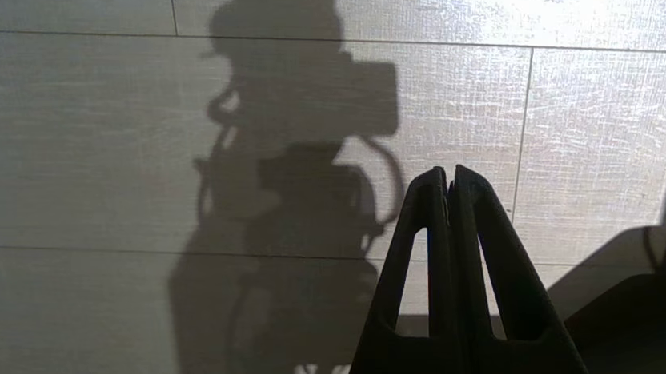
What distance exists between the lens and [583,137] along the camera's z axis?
0.42 meters

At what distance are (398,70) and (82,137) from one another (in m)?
0.28

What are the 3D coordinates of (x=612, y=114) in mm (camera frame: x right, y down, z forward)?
(231, -61, 406)

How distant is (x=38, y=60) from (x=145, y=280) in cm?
21.3

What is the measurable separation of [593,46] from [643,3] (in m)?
0.05

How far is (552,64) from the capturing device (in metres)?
0.40

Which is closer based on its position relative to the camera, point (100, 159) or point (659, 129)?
point (659, 129)

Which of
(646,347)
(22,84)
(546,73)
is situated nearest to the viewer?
(546,73)

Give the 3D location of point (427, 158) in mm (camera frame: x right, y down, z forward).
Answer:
(82, -25, 443)

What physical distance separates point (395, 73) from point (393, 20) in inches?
1.59

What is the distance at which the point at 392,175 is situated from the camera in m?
0.45

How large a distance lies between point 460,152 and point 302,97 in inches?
5.50

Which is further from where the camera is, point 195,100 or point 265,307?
point 265,307

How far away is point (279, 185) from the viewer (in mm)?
471

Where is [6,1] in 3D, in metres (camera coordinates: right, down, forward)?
(-0.254, -0.145, 0.451)

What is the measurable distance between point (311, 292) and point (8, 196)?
0.951ft

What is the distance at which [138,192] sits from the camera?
0.49 m

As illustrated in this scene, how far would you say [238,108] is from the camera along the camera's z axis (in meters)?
0.45

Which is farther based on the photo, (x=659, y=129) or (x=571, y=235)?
(x=571, y=235)

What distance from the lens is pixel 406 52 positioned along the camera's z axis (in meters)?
0.41

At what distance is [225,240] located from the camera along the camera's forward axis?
49.8 centimetres

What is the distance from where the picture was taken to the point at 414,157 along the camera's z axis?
1.457ft

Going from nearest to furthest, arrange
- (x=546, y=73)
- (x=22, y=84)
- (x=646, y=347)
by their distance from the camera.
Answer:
(x=546, y=73) → (x=646, y=347) → (x=22, y=84)
